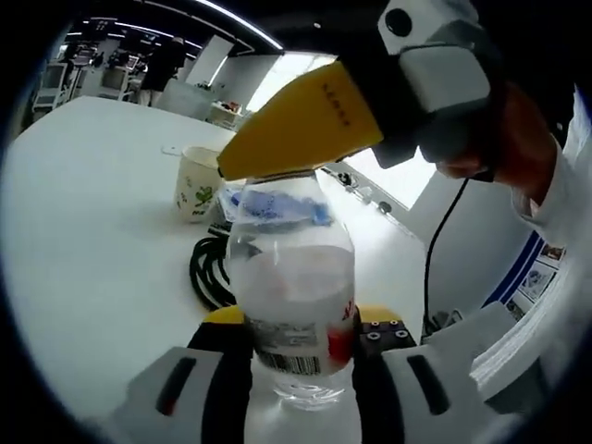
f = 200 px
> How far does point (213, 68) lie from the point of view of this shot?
151.0 in
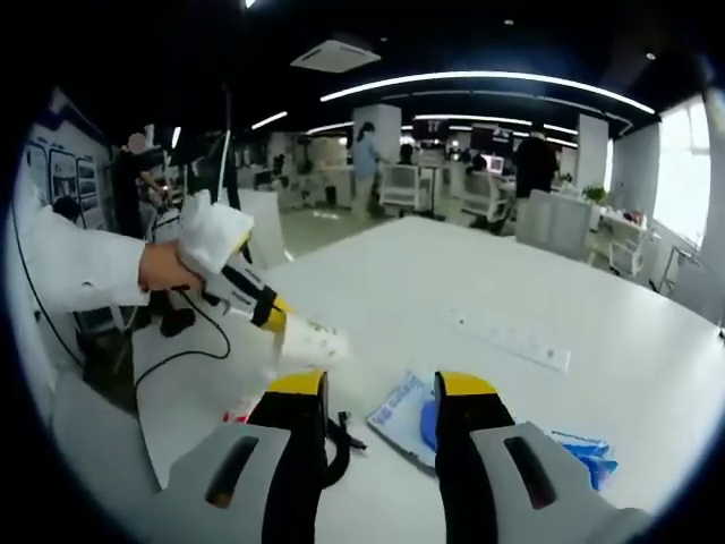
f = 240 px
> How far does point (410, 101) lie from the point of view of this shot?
177.9 in
